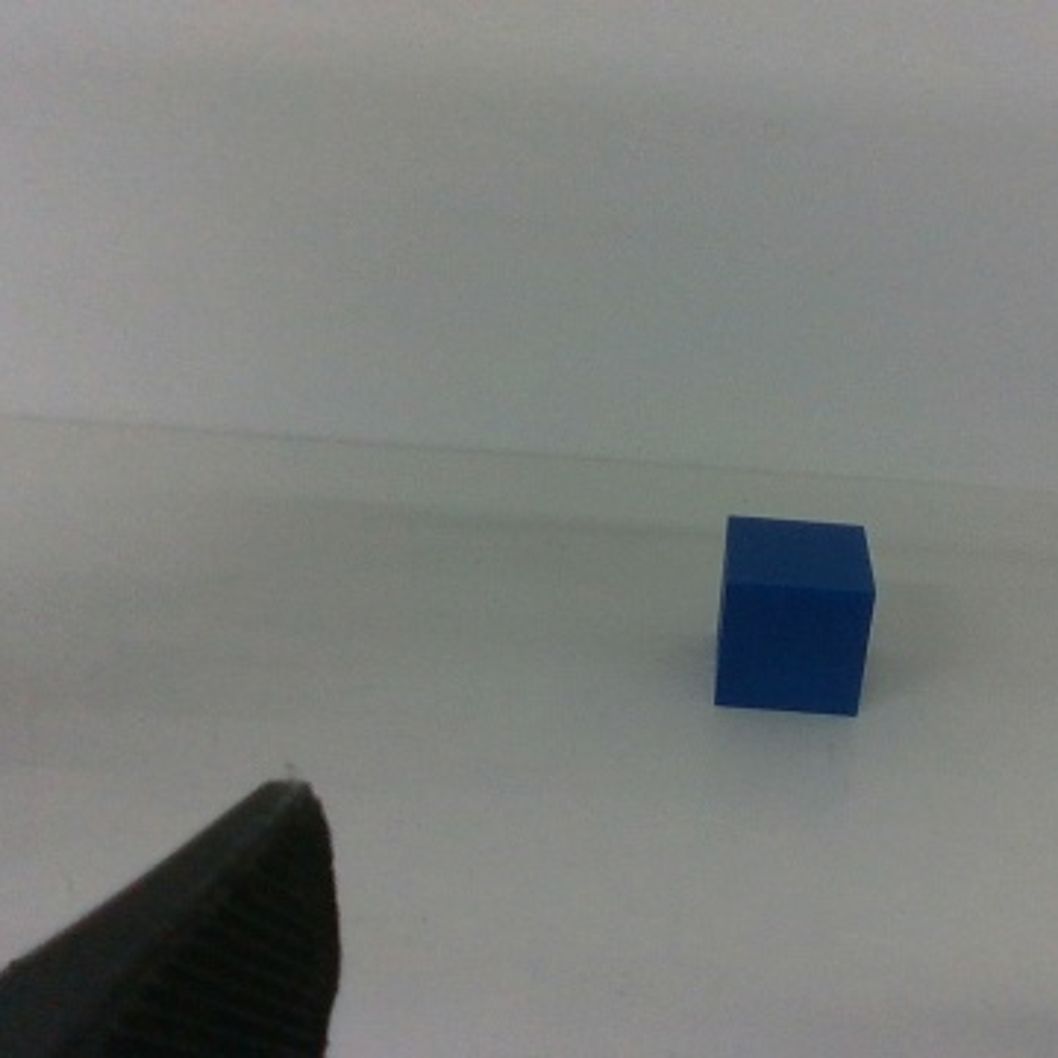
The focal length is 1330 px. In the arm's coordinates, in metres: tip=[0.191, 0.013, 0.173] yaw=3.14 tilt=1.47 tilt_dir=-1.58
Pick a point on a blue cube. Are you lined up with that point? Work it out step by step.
Blue cube: at (797, 562)
Going straight down, the gripper lands: below the image
Offset right in the image: about 0.049 m
Offset up in the image: about 0.307 m
Image right, in the arm's axes = (cos(yaw), sin(yaw)) = (cos(3.14), sin(3.14)) = (-1.000, 0.002)
Image up, in the arm's axes = (-sin(yaw), cos(yaw)) = (-0.002, -1.000)
Move = offset right * image right + offset up * image up = 0.049 * (-1.000, 0.002) + 0.307 * (-0.002, -1.000) = (-0.050, -0.307) m
Goal = tip + move = (0.191, 0.013) + (-0.050, -0.307) = (0.141, -0.294) m
Distance to move = sqrt((-0.050)^2 + (-0.307)^2) = 0.311 m
Lined up (within 0.02 m)? 0.311 >= 0.02, so no
